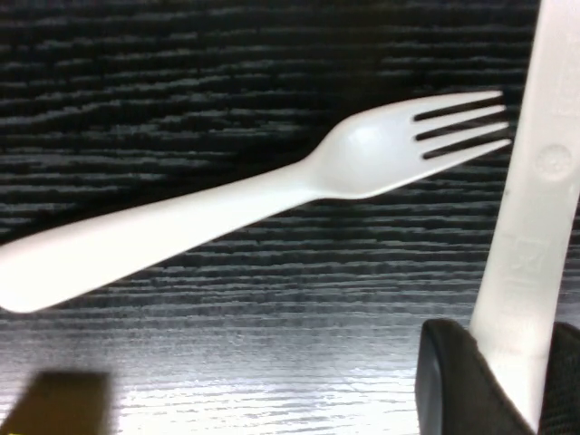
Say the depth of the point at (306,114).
17.4 cm from the camera.

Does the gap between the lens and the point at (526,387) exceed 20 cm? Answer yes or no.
No.

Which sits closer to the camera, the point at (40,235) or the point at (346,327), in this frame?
the point at (40,235)

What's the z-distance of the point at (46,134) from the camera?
I'd estimate 16.8 cm.

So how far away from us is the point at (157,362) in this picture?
Its depth is about 19.2 cm.

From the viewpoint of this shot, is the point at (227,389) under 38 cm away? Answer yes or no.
Yes.

